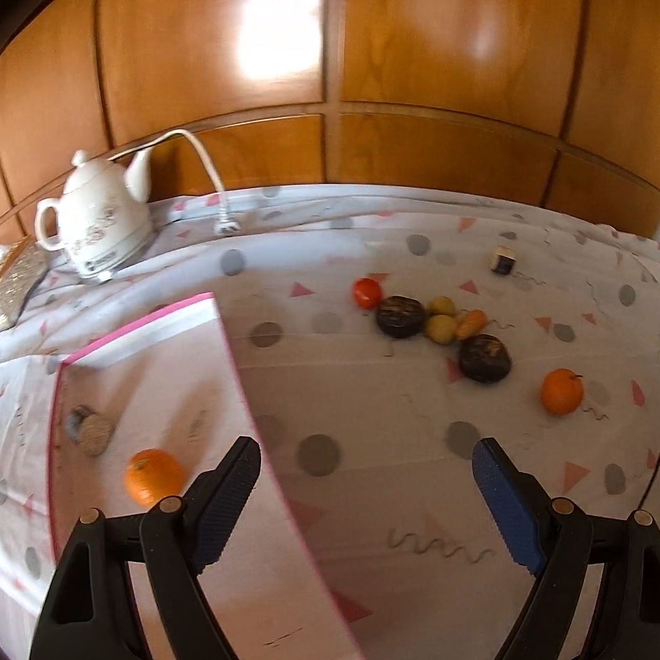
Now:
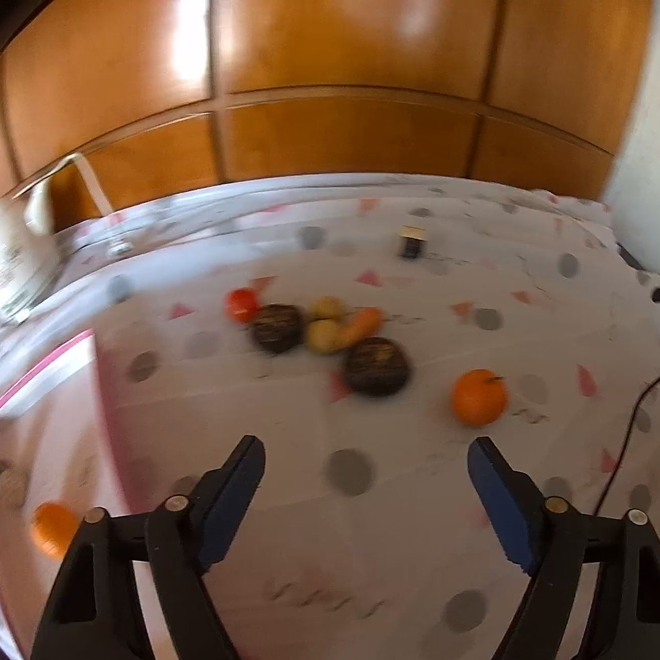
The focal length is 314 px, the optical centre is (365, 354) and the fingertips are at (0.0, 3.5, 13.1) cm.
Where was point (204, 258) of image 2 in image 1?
[320, 247]
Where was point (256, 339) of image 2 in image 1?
[379, 324]
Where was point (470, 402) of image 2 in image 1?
[557, 394]
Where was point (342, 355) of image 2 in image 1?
[456, 346]
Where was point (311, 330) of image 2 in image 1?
[431, 322]
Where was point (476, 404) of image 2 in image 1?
[561, 396]
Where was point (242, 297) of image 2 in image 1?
[368, 286]
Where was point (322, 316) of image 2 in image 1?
[438, 312]
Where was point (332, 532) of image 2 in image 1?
[450, 489]
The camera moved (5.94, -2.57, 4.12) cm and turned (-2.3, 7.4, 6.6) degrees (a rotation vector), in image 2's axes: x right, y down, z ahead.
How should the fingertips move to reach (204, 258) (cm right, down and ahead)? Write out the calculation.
Same point in image 1: (320, 247)
Lens distortion: too large to triangulate
Depth by eye ≈ 28.7 cm
Right of the camera ≈ -16.9 cm
Down from the camera ≈ -10.1 cm
Offset = (right, down, depth) − fingertips = (-16.9, -10.1, 28.7) − (0.0, 3.5, 13.1) = (-16.9, -13.6, 15.6) cm
Between the fingers? no
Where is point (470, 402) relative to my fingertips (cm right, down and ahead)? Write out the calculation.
Same point in image 1: (557, 394)
Lens distortion: noticeable, but triangulation still works here
With the camera's turn undone = (557, 394) rotated by (2.3, -7.4, -6.6) degrees = (507, 361)
Shift in y = 361 − 402 = -41 px
Pixels from centre = 361 − 354 = 7 px
Depth = (focal length × move down − pixels from centre × move ahead) / shift = (314 × (-2.57) − 7 × 4.12) / (-41) = (-806.98 − 28.84) / (-41) = -835.82 / (-41) = 20.4 cm
Right of the camera ≈ 7.2 cm
Down from the camera ≈ 3.3 cm
Offset = (right, down, depth) − fingertips = (7.2, 3.3, 20.4) − (0.0, 3.5, 13.1) = (7.2, -0.2, 7.3) cm
Between the fingers? no
